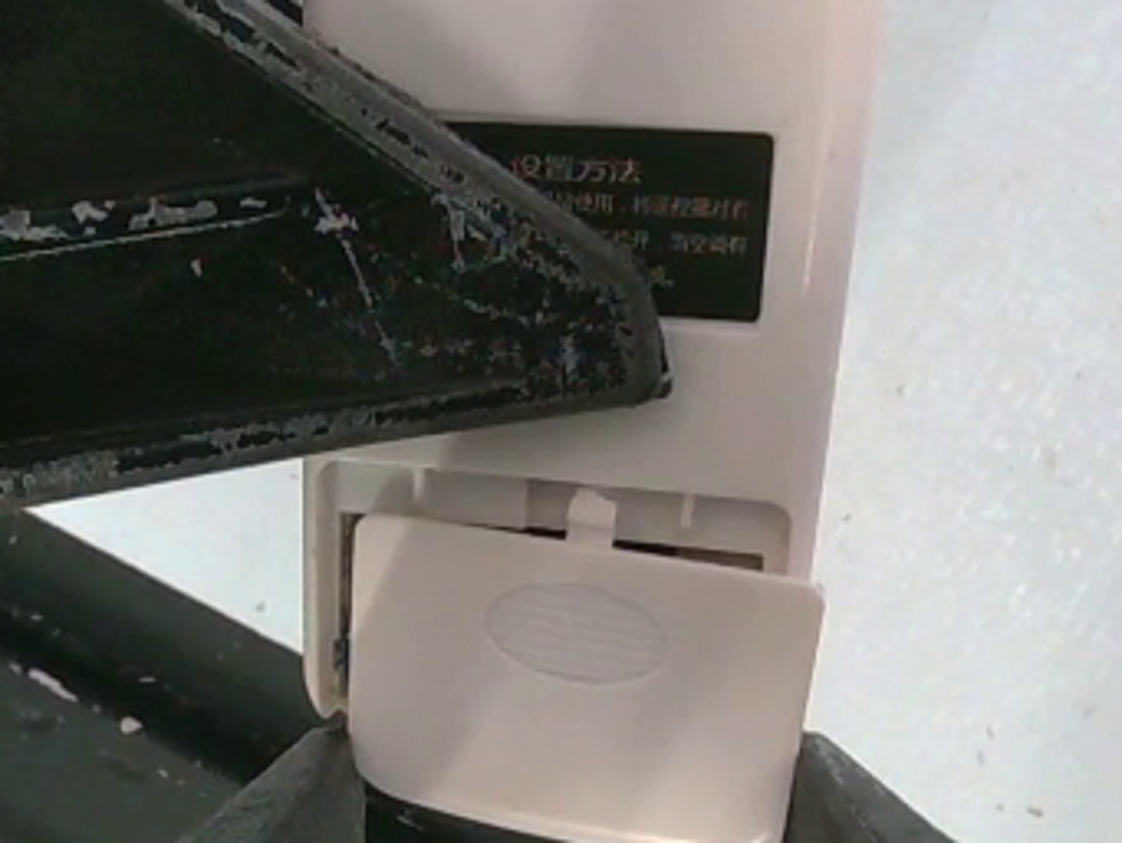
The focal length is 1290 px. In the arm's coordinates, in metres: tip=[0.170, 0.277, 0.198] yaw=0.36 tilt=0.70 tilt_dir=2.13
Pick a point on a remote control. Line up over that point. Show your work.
Remote control: pixel (600, 14)
Where the gripper would land: (569, 759)
Gap right in the image ≈ 0.007 m
Gap up in the image ≈ 0.076 m
Image right, in the arm's axes = (cos(yaw), sin(yaw)) = (cos(0.36), sin(0.36)) = (0.936, 0.352)
Image up, in the arm's axes = (-sin(yaw), cos(yaw)) = (-0.352, 0.936)
Move = gap right × image right + gap up × image up = 0.007 × (0.936, 0.352) + 0.076 × (-0.352, 0.936) = (-0.020, 0.074) m
New position = tip + move = (0.170, 0.277) + (-0.020, 0.074) = (0.150, 0.351) m
Distance to move = √((-0.020)² + 0.074²) = 0.077 m
Lined up before the move (within 0.02 m)? 0.077 ≥ 0.02, so no
